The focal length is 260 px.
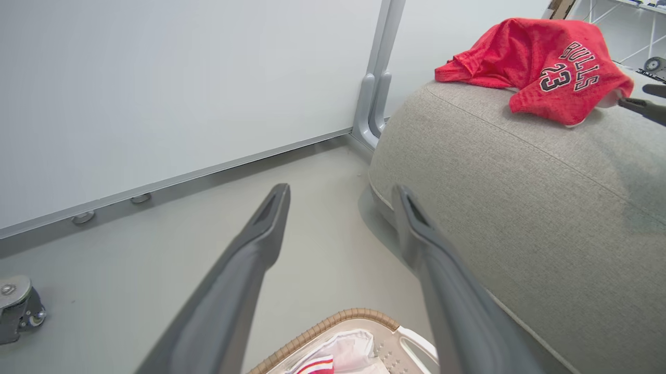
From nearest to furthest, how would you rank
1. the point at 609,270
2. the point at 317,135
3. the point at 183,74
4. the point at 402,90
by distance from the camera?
the point at 609,270
the point at 183,74
the point at 317,135
the point at 402,90

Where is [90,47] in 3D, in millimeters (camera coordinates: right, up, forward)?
(-322, 172, 316)

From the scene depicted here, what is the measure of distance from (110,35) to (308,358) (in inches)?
19.15

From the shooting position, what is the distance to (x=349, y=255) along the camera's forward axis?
1.736ft

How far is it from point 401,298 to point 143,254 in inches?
19.54

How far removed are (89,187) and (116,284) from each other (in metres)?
0.17

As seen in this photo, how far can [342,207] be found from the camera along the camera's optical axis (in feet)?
2.05

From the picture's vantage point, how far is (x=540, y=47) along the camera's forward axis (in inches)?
13.01

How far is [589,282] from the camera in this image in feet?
0.91

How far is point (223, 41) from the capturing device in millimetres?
415

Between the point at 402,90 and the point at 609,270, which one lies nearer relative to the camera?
the point at 609,270

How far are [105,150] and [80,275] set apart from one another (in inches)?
8.92

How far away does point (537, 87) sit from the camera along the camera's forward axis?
307mm

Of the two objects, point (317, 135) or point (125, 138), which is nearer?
point (125, 138)

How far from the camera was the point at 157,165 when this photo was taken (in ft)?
1.55

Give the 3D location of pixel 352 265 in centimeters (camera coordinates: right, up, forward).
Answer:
(4.0, -18.1, 51.4)

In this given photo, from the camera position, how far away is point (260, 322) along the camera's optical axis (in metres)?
0.41

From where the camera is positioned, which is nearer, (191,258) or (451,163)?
(451,163)

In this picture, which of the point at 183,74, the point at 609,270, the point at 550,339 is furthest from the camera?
the point at 183,74

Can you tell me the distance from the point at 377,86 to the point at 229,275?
0.73 m

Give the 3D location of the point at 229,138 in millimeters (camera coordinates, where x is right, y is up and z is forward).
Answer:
(-221, 82, 536)

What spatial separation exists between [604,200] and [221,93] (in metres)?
0.58

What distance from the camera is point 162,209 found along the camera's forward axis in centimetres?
54.3
